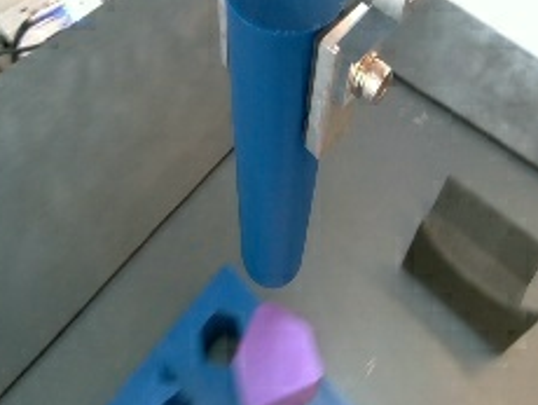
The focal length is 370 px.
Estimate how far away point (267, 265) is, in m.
0.208
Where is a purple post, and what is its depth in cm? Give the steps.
Pixel: (277, 371)
Opposite edges: (236, 353), (314, 392)
Span in pixels = sqrt((314 - 236)^2 + (392 - 353)^2) = 87 px
Physical span: about 5.5 cm
Distance = focal length * physical span / span in pixels = 370 * 5.5 / 87 = 23.4 cm
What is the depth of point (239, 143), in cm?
15.6
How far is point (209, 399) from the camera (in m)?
0.329
